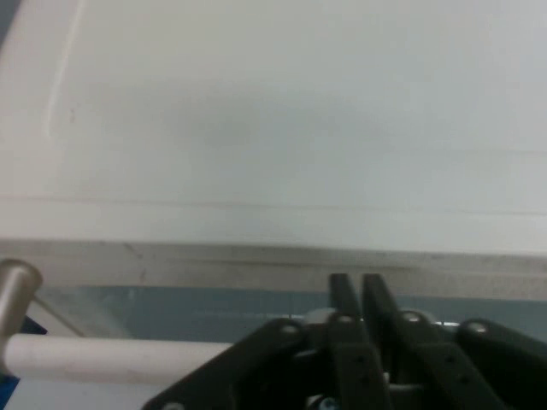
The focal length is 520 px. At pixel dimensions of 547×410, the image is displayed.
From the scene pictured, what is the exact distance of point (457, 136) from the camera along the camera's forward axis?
0.265 metres

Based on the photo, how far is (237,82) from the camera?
285 millimetres

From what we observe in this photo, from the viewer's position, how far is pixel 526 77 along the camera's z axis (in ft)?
0.927

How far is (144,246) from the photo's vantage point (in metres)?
0.242

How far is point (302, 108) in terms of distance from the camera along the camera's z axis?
0.902 feet

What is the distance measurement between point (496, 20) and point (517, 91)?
0.051 m

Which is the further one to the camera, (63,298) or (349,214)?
(63,298)

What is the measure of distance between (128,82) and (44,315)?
0.541 ft

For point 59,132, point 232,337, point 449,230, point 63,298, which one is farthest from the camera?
point 232,337

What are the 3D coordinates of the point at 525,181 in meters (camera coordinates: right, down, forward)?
(0.121, -0.011, 0.251)

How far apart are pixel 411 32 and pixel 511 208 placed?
0.390ft

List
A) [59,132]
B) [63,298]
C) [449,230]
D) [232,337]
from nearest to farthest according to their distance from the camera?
[449,230]
[59,132]
[63,298]
[232,337]

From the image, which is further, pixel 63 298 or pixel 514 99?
pixel 63 298

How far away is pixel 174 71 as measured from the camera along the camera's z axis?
0.947ft

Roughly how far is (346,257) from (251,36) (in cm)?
14.3

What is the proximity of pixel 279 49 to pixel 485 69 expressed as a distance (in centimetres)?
11.4

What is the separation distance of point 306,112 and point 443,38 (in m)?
0.093

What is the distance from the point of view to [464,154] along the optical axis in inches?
10.21

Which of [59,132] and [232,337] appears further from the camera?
[232,337]

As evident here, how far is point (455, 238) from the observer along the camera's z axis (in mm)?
237

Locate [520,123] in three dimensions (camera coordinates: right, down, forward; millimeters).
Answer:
(127, -42, 268)

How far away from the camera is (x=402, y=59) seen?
0.950 ft

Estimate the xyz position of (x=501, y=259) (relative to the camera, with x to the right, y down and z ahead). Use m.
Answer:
(0.103, 0.025, 0.236)
